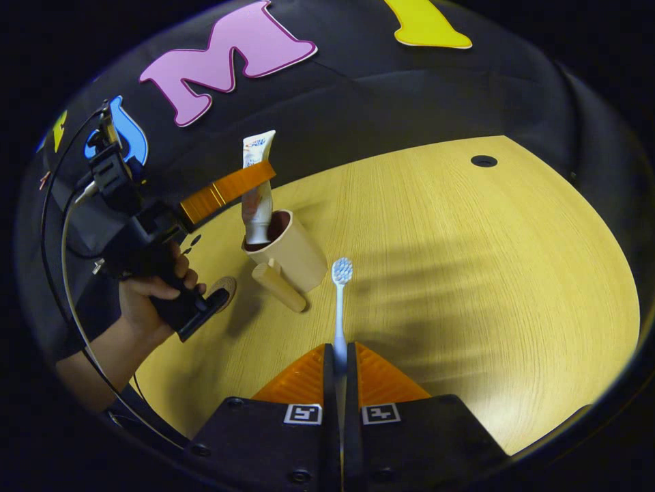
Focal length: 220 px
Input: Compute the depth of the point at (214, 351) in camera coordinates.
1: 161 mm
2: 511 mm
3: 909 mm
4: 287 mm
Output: 4
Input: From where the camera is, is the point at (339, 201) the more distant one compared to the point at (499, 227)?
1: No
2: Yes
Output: 2
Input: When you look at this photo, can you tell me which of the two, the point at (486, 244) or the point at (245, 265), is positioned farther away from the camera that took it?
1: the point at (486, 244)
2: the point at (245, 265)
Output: 2
